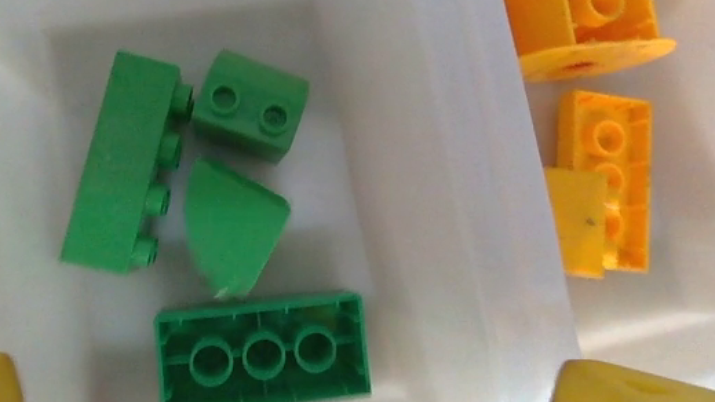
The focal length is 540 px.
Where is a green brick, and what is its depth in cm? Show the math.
Location: (265, 354)
Edges: (160, 367), (365, 343)
Apparent span = sqrt((365 - 160)**2 + (367 - 343)**2) = 206 px
True span ~ 6.2 cm
Distance = focal length * true span / apparent span = 540 * 6.2 / 206 = 16.3 cm
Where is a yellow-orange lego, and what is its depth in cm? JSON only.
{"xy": [583, 18], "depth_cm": 17.0}
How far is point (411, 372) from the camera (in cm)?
16.2
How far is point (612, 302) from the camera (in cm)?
20.5
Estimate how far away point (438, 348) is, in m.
0.140
